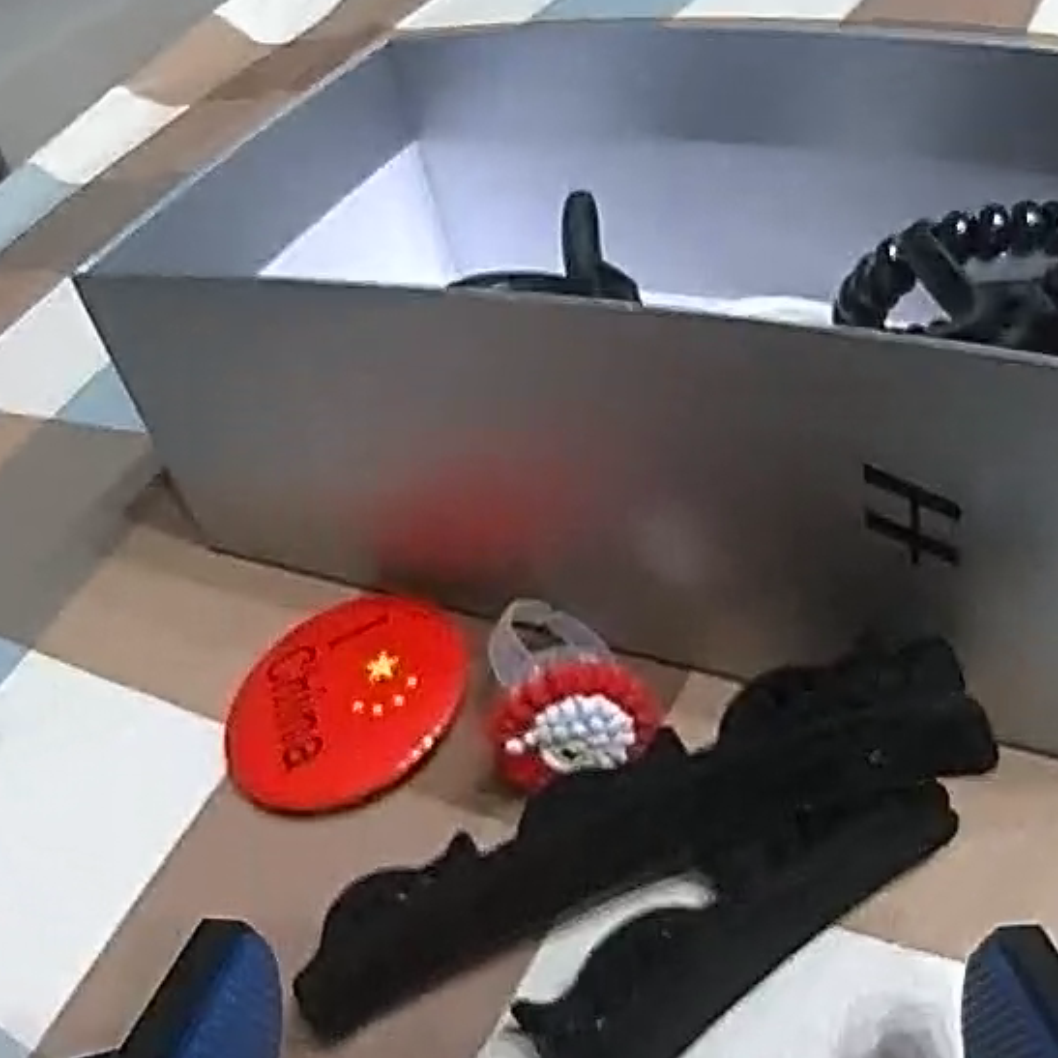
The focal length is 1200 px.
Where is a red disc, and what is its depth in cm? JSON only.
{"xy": [352, 701], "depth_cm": 18.0}
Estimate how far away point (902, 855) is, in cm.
14.5
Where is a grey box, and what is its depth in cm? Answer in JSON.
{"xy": [739, 492], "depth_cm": 14.9}
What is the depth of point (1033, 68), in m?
0.18
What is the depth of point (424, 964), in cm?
14.7
